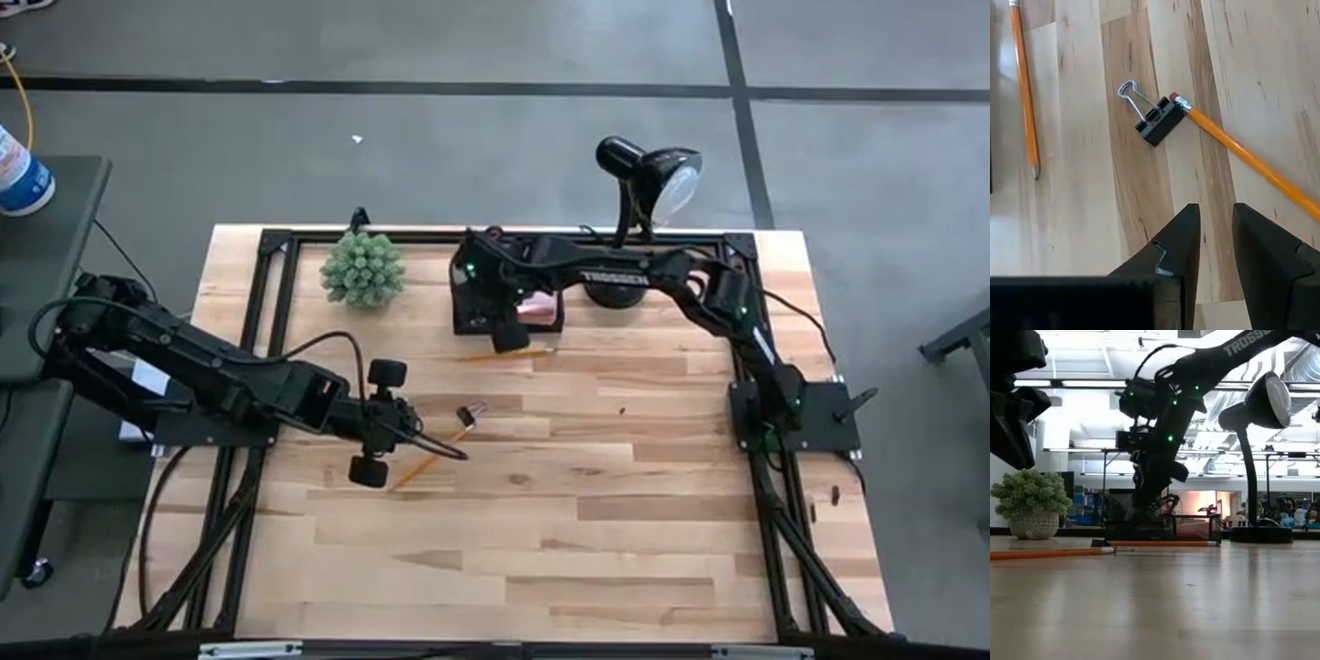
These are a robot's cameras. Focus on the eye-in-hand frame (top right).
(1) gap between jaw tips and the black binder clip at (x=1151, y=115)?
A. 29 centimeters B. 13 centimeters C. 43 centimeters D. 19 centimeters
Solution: B. 13 centimeters
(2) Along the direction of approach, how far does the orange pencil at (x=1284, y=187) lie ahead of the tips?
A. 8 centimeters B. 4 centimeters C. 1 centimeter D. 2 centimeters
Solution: A. 8 centimeters
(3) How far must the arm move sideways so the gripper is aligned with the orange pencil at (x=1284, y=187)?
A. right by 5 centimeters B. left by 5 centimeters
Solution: A. right by 5 centimeters
